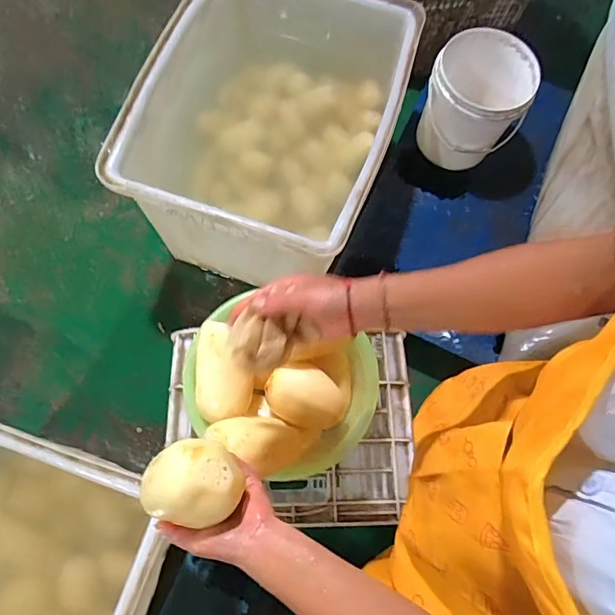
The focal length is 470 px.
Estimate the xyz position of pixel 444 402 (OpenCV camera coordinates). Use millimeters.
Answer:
(212, 146, 715)

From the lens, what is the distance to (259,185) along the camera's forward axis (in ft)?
4.662

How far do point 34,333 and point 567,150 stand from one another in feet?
4.804

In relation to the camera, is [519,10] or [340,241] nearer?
[340,241]

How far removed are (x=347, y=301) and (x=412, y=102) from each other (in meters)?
1.489

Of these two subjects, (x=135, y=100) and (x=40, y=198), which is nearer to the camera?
(x=135, y=100)

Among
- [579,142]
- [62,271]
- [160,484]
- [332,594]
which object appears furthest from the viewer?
[62,271]

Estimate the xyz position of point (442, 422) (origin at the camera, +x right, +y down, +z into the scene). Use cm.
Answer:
(18.1, 15.5, 62.2)

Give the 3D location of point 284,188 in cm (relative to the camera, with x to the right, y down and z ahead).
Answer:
(-6.9, -35.6, 142.1)

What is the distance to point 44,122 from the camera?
1827 millimetres

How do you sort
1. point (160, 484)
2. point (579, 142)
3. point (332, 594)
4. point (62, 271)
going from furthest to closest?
point (62, 271) → point (579, 142) → point (160, 484) → point (332, 594)

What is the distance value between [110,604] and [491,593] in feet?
3.062

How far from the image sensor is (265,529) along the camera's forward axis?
423mm

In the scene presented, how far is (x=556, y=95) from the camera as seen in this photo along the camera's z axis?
161.8 centimetres

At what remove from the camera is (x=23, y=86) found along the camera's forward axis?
1791mm

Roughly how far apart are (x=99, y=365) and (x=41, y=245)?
1.410 ft

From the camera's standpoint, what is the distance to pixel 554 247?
16.32 inches

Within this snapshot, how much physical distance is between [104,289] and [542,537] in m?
1.369

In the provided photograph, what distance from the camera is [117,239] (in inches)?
58.70

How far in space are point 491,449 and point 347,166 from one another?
106.2 centimetres

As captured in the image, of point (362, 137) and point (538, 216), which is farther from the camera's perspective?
point (362, 137)

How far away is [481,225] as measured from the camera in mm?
1434

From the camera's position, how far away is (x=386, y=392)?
77.0 centimetres
